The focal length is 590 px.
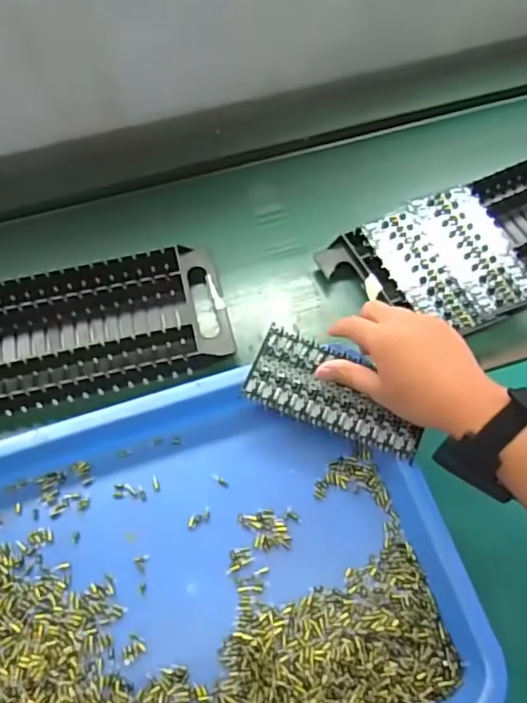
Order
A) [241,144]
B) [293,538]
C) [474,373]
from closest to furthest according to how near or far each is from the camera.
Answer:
[474,373]
[293,538]
[241,144]

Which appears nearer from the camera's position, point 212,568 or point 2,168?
point 212,568

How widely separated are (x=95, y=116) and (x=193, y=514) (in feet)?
1.788

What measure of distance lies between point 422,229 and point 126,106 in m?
0.418

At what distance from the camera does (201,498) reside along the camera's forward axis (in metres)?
0.523

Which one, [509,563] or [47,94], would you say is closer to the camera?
[509,563]

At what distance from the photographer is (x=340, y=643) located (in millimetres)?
463

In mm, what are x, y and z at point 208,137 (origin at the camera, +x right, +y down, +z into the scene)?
(-67, -261, 753)

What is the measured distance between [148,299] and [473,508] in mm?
401

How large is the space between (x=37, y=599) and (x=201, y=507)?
6.07 inches

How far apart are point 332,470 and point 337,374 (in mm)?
91

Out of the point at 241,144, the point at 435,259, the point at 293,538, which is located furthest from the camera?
the point at 241,144

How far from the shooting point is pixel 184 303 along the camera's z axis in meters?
0.641

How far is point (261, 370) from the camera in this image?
0.542 m

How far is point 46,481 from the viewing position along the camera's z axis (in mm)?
540

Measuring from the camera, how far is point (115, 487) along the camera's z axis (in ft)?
1.744

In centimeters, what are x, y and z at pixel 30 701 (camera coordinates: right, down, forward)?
(-18.3, 27.5, 44.8)

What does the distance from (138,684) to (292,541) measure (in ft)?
0.546

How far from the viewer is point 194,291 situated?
2.159 ft

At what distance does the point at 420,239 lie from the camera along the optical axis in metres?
0.629

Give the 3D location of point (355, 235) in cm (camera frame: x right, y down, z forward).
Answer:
(10.1, -12.4, 64.9)

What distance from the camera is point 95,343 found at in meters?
0.602
